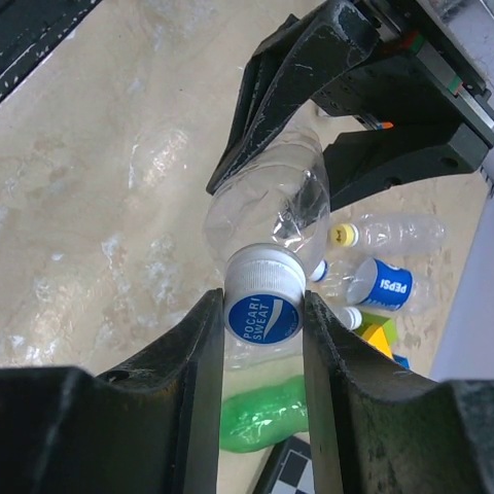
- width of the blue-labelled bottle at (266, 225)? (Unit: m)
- About 0.056 meters.
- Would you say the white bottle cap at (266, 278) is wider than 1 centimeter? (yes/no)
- Yes.
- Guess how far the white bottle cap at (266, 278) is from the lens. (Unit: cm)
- The camera is 13.7 centimeters from the white bottle cap at (266, 278).
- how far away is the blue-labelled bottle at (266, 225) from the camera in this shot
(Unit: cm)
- It's 16.0 centimeters away.
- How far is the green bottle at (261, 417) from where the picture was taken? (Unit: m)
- It's roughly 0.420 meters from the lens.
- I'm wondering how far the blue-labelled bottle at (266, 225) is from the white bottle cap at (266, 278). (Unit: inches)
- About 1.2 inches.
